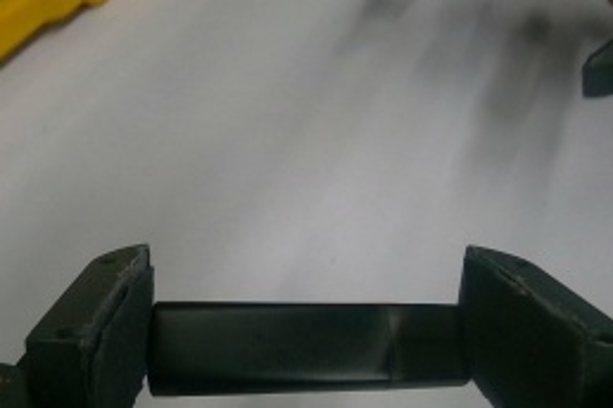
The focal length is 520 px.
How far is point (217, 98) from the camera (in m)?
0.234
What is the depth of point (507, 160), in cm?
23.8
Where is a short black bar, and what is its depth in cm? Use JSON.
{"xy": [293, 347], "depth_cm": 8.4}
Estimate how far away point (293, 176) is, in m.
0.216
